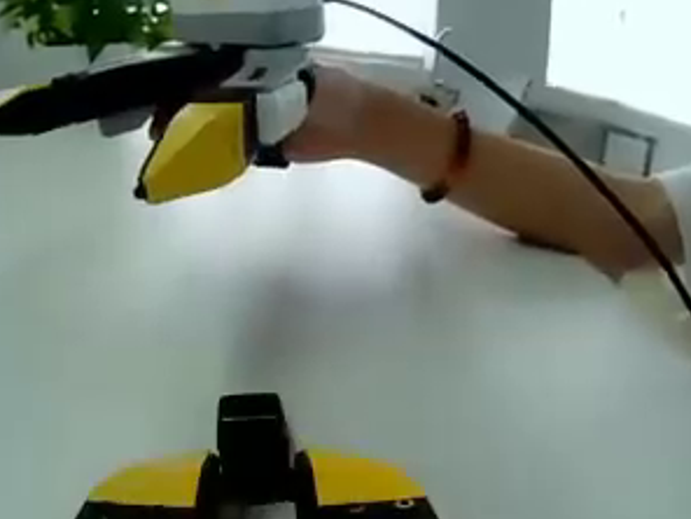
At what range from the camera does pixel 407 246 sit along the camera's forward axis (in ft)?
1.063

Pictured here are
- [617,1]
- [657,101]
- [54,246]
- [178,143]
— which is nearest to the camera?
[178,143]

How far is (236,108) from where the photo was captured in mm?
158

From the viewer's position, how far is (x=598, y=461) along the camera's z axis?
0.498ft

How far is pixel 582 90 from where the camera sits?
2.189 m

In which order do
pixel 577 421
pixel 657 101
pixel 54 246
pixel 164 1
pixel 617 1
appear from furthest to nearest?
1. pixel 657 101
2. pixel 617 1
3. pixel 164 1
4. pixel 54 246
5. pixel 577 421

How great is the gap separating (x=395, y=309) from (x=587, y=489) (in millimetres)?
130

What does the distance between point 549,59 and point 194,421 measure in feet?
8.058

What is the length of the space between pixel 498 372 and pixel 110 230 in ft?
0.772

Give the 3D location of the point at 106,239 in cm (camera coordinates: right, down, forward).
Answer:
(-14.2, -1.1, 26.9)

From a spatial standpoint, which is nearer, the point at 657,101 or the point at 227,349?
the point at 227,349

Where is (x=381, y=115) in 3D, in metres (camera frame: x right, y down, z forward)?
(0.024, -0.085, 0.288)

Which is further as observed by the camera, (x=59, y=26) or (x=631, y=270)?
(x=59, y=26)

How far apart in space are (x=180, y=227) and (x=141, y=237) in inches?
1.21

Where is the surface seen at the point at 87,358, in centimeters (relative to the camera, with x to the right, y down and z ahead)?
(-9.6, 4.0, 16.6)

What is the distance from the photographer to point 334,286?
0.257 meters

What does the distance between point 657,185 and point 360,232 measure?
0.773 ft

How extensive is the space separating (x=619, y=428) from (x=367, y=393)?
4.20 inches

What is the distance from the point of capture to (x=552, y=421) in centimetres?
17.2

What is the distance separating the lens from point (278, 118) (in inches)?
7.21

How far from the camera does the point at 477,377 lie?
196 mm

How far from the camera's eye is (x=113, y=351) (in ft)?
0.573

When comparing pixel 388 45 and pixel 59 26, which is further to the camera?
pixel 388 45
